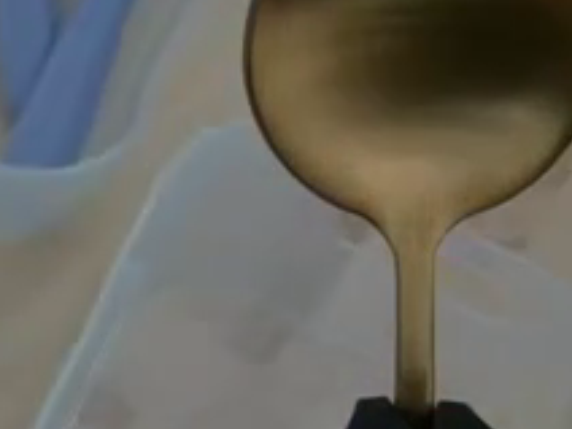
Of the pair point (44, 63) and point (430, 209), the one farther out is point (44, 63).
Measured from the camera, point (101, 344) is 9.3 inches away.
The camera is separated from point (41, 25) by 9.6 inches.
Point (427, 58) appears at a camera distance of 4.0 inches.
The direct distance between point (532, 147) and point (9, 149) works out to 7.0 inches.
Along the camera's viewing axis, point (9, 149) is 9.6 inches out.
